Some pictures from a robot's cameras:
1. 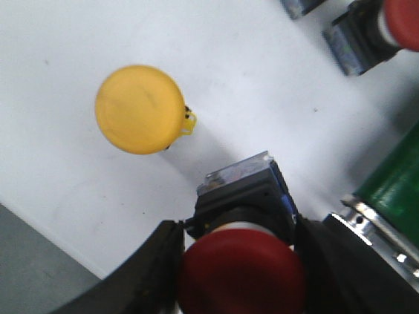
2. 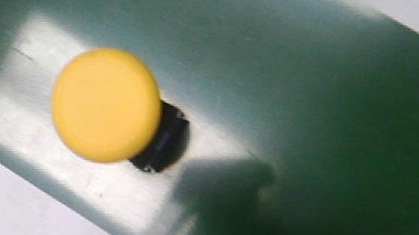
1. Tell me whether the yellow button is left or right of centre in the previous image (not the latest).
left
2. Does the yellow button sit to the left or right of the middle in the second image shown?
left
